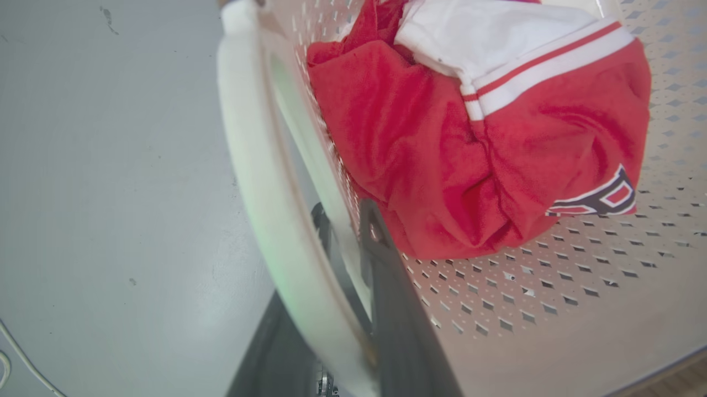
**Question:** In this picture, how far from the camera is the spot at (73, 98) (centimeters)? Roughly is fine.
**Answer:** 39 centimeters, roughly.

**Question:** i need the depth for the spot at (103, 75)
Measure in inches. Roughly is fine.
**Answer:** Maybe 16 inches.

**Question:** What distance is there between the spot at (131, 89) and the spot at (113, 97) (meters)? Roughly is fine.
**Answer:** The distance is about 0.03 meters.

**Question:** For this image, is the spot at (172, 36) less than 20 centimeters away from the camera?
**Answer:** Nope

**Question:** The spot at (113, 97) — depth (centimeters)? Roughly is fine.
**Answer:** 40 centimeters or so.

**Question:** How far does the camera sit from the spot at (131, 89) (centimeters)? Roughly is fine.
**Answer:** Approximately 39 centimeters.

